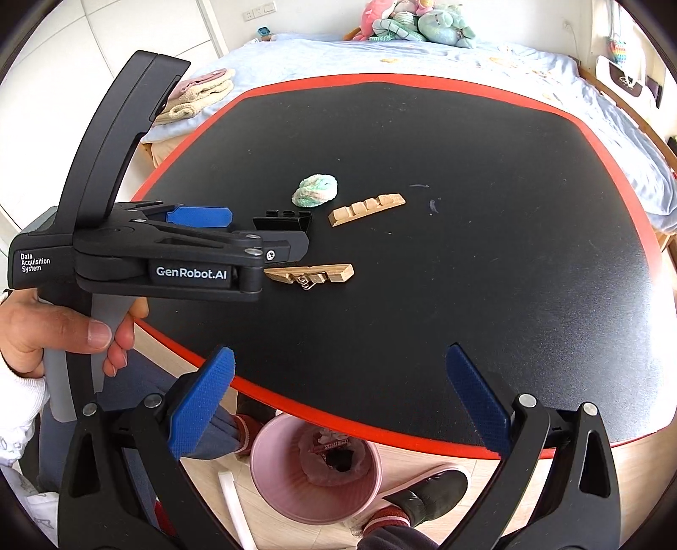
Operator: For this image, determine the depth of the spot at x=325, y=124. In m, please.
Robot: Around 0.284 m.
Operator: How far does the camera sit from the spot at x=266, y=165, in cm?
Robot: Roughly 25.7 cm from the viewpoint.
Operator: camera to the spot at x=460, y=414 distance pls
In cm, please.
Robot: 11.2 cm from the camera.
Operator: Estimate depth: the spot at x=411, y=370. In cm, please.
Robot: 13.1 cm, roughly.
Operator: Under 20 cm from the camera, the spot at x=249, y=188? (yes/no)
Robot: no
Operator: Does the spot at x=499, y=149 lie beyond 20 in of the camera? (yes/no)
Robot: no
